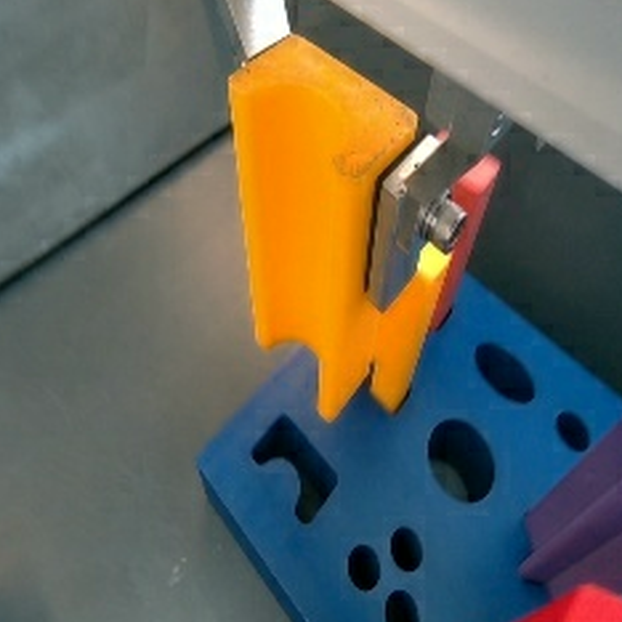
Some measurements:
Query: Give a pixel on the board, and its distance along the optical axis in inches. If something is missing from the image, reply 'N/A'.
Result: (272, 535), 9.5 inches
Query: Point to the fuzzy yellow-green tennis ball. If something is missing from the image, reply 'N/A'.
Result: N/A
